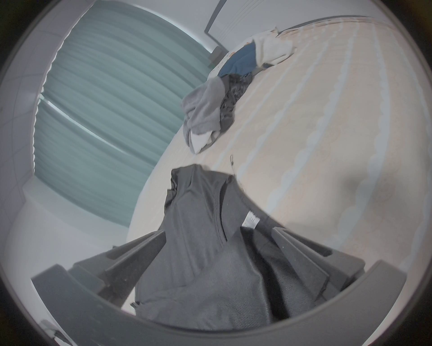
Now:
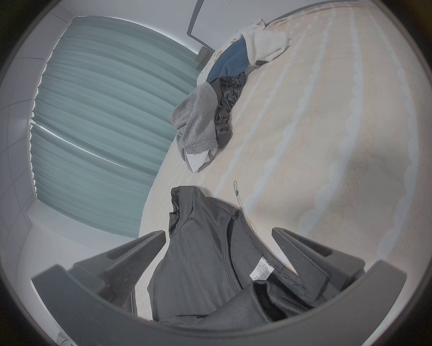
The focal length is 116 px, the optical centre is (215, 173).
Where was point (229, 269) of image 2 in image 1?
[218, 228]
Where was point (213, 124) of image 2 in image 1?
[219, 110]
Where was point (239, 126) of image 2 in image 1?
[241, 114]
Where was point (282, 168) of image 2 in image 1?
[271, 141]
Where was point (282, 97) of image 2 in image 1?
[279, 92]
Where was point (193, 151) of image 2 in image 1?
[198, 130]
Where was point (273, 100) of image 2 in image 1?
[271, 95]
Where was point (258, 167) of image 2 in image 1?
[252, 142]
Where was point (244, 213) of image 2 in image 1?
[236, 178]
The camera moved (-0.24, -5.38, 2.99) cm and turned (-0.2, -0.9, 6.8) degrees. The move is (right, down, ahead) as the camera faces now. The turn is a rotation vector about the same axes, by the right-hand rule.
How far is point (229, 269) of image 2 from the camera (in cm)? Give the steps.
In image 1: (218, 228)
Lens distortion: too large to triangulate
Depth by eye ≈ 13.3 cm
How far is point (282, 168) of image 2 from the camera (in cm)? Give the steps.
In image 1: (271, 141)
Lens distortion: too large to triangulate
Depth by eye ≈ 13.5 cm
